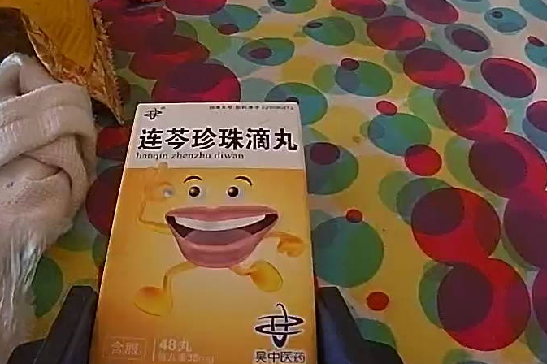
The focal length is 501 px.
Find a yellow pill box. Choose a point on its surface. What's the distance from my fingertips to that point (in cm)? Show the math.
Where the fingertips would meet: at (208, 309), depth: about 12.9 cm
Yellow pill box: at (206, 246), depth: about 11.9 cm
Ahead = object depth - fingertip depth = 11.9 - 12.9 = -1.0 cm
Right of the fingertips: about -0.1 cm
Down from the fingertips: about -1.9 cm
Straight-line distance = sqrt(ahead^2 + right^2 + down^2) = sqrt((-1.0)^2 + (-0.1)^2 + (-1.9)^2) = 2.1 cm
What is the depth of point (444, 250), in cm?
14.4
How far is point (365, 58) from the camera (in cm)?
20.7
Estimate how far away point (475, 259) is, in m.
0.140
